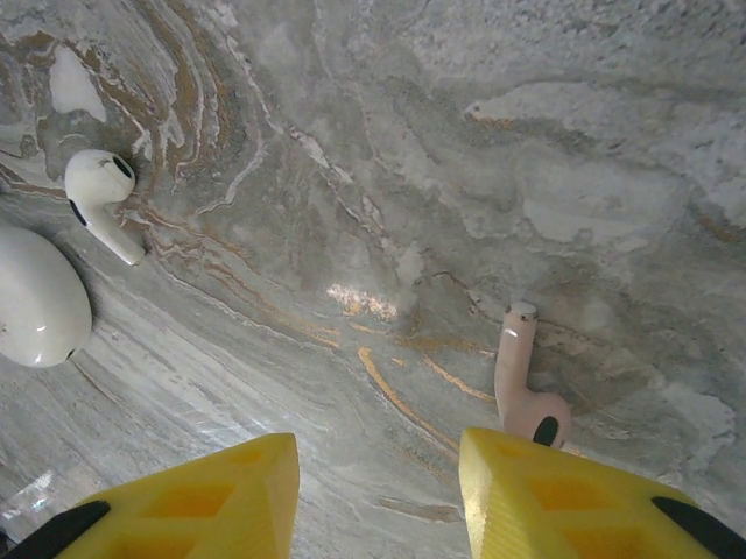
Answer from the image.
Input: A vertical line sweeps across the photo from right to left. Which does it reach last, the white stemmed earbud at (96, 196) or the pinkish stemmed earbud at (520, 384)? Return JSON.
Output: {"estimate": "the white stemmed earbud"}
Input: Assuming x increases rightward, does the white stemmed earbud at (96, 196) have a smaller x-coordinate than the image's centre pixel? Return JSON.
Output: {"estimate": "yes"}
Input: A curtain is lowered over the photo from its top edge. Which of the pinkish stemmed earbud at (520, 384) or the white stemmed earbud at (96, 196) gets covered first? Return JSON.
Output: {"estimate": "the white stemmed earbud"}
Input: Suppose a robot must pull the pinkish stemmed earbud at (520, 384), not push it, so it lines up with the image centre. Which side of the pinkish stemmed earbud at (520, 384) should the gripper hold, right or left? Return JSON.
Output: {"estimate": "left"}
